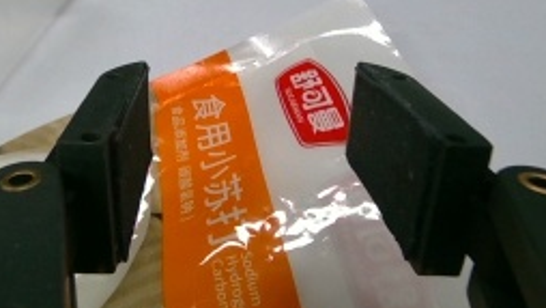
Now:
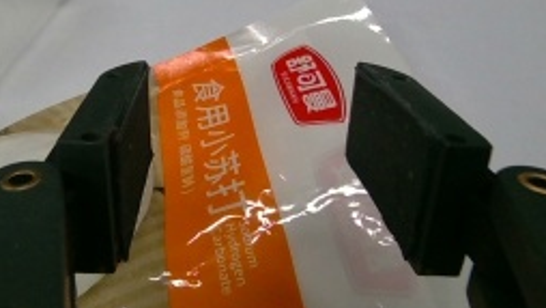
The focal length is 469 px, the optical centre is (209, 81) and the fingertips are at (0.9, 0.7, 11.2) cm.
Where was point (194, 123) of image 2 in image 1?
[194, 143]
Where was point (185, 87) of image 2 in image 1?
[185, 103]
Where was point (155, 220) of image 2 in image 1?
[152, 250]
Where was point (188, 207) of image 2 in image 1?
[186, 237]
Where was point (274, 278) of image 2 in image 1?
out of view
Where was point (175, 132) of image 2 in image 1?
[174, 153]
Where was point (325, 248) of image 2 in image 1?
[333, 282]
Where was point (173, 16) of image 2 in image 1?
[172, 26]
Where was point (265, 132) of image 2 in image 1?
[268, 153]
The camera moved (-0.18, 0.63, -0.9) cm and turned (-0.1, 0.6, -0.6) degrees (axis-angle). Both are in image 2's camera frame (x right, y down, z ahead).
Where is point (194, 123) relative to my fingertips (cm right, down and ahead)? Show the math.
Match in image 1: (194, 143)
Lens distortion: small
Without the rotation = (194, 143) rotated by (0.1, -0.6, 0.6) degrees = (188, 142)
Shift in y = 142 - 123 = 19 px
Pixels from centre = 142 - 81 = 61 px
Depth = (focal length * move down - pixels from centre * move ahead) / shift = (469 * 0.63 - 61 * (-0.9)) / 19 = (295.47 - (-54.9)) / 19 = 350.37 / 19 = 18.4 cm
Right of the camera = (x - centre x) * depth / focal length = (194 - 209) * 18.4 / 469 = -0.6 cm
Down from the camera = (y - centre y) * depth / focal length = (123 - 81) * 18.4 / 469 = 1.6 cm
Offset = (right, down, depth) - fingertips = (-0.6, 1.6, 18.4) - (0.9, 0.7, 11.2) = (-1.5, 0.9, 7.2) cm
Between the fingers? no
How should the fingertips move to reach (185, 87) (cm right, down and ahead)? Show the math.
Match in image 1: (185, 103)
Lens distortion: small
Without the rotation = (185, 103) rotated by (0.1, -0.6, 0.6) degrees = (180, 102)
Shift in y = 102 - 87 = 15 px
Pixels from centre = 102 - 81 = 21 px
Depth = (focal length * move down - pixels from centre * move ahead) / shift = (469 * 0.63 - 21 * (-0.9)) / 15 = (295.47 - (-18.9)) / 15 = 314.37 / 15 = 21.0 cm
Right of the camera = (x - centre x) * depth / focal length = (185 - 209) * 21.0 / 469 = -1.1 cm
Down from the camera = (y - centre y) * depth / focal length = (87 - 81) * 21.0 / 469 = 0.3 cm
Offset = (right, down, depth) - fingertips = (-1.1, 0.3, 21.0) - (0.9, 0.7, 11.2) = (-2.0, -0.4, 9.8) cm
Between the fingers? no
